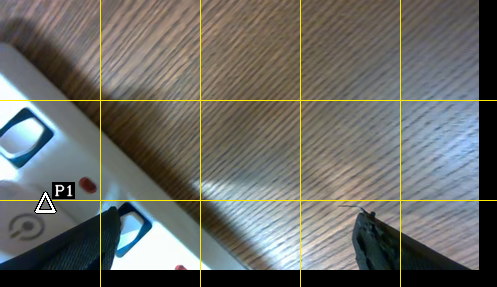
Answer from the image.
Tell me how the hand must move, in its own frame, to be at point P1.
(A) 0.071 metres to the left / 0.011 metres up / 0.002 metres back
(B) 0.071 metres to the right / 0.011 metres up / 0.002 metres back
A

